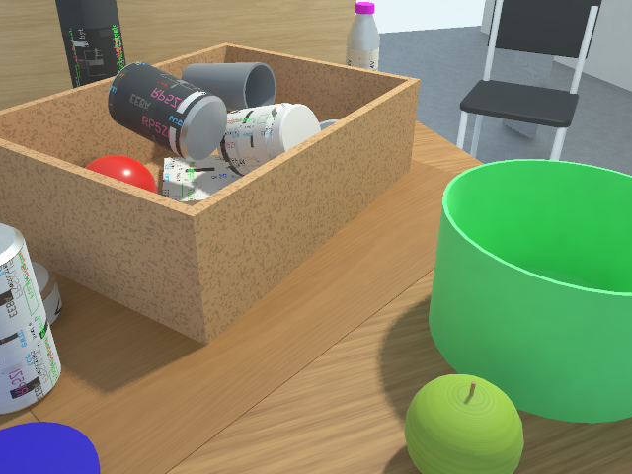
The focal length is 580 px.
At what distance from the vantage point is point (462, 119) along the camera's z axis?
2402mm

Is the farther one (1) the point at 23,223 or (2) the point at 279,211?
(1) the point at 23,223

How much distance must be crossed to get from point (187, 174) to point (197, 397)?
0.341 meters

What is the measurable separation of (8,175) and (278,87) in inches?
15.36

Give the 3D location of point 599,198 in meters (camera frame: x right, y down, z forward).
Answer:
(0.252, -0.034, 0.511)

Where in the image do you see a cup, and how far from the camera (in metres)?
(234, 83), 0.678 metres

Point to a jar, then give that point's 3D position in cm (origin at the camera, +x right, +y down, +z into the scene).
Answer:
(264, 134), at (-5.4, -10.7, 60.8)

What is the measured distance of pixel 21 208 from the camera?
0.532 m

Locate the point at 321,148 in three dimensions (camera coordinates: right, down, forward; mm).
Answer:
(5, -82, 536)

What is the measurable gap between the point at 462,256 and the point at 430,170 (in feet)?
1.218

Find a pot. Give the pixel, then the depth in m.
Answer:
(561, 324), 0.369 m

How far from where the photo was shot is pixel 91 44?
30.29 inches

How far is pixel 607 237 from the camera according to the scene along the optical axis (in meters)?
0.519

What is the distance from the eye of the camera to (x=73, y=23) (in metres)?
0.755

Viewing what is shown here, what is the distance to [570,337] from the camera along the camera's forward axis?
37.1 centimetres

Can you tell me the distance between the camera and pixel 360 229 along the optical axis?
24.73 inches

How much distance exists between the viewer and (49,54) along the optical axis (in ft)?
2.976

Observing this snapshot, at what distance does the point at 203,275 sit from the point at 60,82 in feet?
2.145
